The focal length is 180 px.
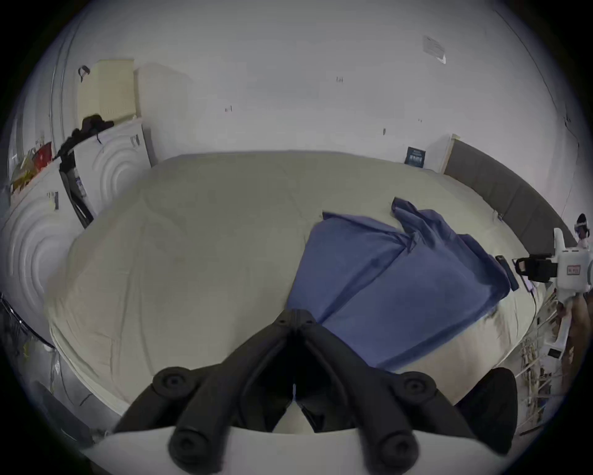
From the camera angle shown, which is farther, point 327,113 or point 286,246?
point 327,113

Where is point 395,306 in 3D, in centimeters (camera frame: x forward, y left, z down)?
(24.2, -16.0, 11.1)

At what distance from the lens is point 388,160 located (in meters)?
1.036

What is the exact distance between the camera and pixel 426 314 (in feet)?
0.748

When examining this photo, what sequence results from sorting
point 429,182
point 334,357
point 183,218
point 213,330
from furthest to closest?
point 429,182
point 183,218
point 213,330
point 334,357

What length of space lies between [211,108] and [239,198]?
32.18 inches

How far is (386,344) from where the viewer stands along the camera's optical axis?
8.00 inches

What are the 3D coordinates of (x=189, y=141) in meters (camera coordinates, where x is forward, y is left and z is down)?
(0.893, 0.705, -0.636)

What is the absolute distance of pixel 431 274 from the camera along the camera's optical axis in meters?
0.282

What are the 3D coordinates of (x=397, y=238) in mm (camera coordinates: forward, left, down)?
(350, -224, 1)

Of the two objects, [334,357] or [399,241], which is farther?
[399,241]

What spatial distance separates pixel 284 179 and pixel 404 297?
0.492 m

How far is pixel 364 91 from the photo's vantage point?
2.425 ft

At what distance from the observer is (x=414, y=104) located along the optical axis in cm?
74.8

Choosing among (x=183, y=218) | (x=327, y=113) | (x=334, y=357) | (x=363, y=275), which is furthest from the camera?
(x=327, y=113)

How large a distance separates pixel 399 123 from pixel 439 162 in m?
0.509

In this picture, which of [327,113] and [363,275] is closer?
[363,275]

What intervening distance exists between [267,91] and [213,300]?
1052mm

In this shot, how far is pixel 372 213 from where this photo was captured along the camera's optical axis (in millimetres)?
441

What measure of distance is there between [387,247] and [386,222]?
11.7 cm

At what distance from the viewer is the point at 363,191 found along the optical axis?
1.777ft

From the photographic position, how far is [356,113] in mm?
839

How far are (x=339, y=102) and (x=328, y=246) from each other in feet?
3.117
